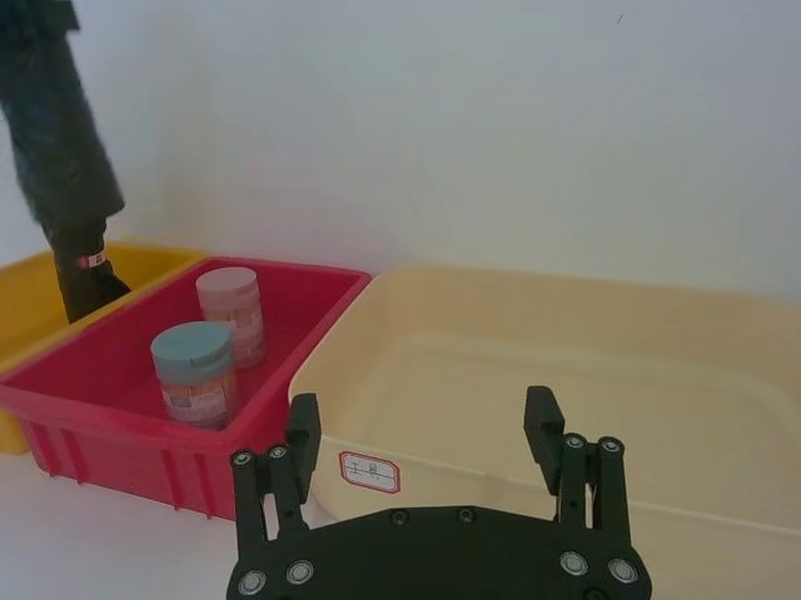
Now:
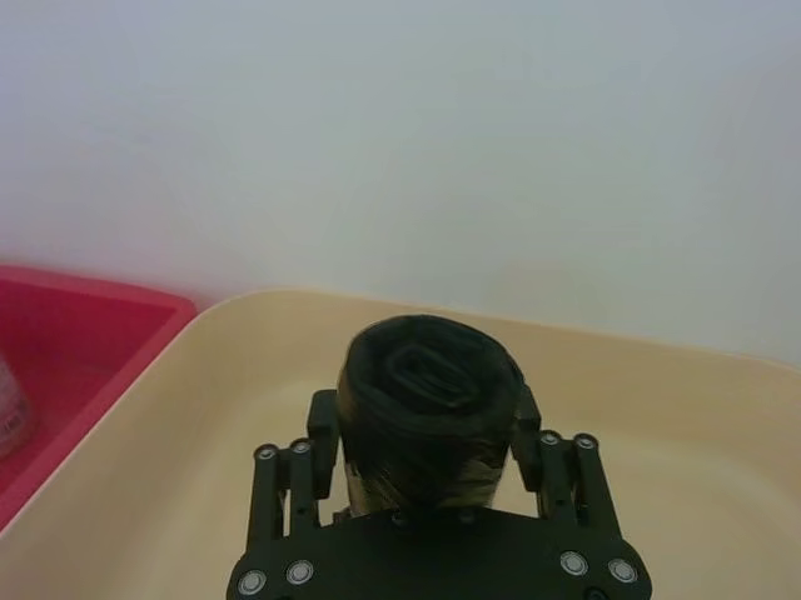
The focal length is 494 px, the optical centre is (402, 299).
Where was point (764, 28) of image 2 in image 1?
[705, 97]
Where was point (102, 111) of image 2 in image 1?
[324, 163]
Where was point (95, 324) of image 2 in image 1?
[305, 293]
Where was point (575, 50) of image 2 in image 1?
[605, 113]
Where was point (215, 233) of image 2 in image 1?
[381, 236]
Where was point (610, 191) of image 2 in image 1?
[633, 192]
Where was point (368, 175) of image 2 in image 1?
[485, 191]
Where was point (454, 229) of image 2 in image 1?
[538, 222]
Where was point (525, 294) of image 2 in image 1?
[585, 264]
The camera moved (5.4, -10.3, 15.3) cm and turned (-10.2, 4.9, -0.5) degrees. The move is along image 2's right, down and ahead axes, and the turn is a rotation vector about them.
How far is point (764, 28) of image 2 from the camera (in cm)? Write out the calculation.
Match in image 1: (705, 97)
Lens distortion: small
With the camera's turn undone = (705, 97) rotated by (10.2, -4.9, 0.5) degrees = (676, 1)
Disparity in x = 676 - 764 = -88 px
Pixels from centre = 676 - 402 = 274 px
Depth = (focal length * move right - pixels from centre * move ahead) / disparity = (494 * 5.4 - 274 * 15.3) / (-88) = (2667.6 - 4192.2) / (-88) = -1524.6 / (-88) = 17.3 cm
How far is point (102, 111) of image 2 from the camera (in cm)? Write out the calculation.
Match in image 1: (324, 163)
Lens distortion: small
With the camera's turn undone = (324, 163) rotated by (10.2, -4.9, 0.5) degrees = (275, 58)
Disparity in x = 275 - 102 = 173 px
Pixels from centre = 275 - 402 = -127 px
Depth = (focal length * move right - pixels from centre * move ahead) / disparity = (494 * 5.4 - (-127) * 15.3) / 173 = (2667.6 - (-1943.1)) / 173 = 4610.7 / 173 = 26.7 cm
